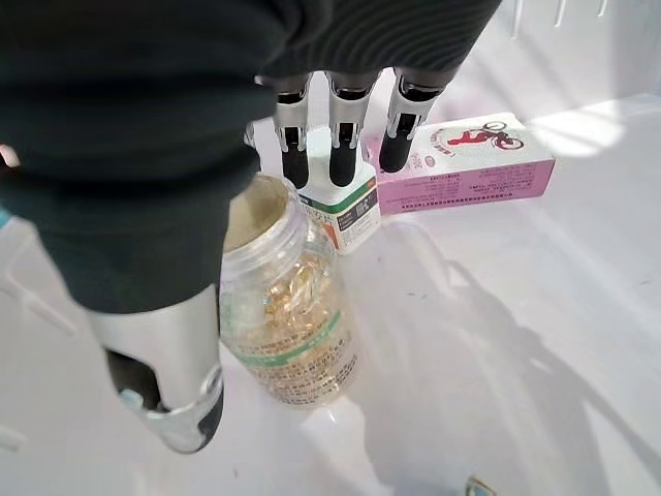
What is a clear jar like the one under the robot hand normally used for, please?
It is normally used for storing things such as food or other small items.
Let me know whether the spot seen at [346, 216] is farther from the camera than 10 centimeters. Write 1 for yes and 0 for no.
1
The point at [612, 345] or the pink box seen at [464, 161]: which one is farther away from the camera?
The pink box seen at [464, 161]
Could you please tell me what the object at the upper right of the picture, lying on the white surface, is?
It is a pink and white box with a red picture on top.
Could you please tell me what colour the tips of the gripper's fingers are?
Black.
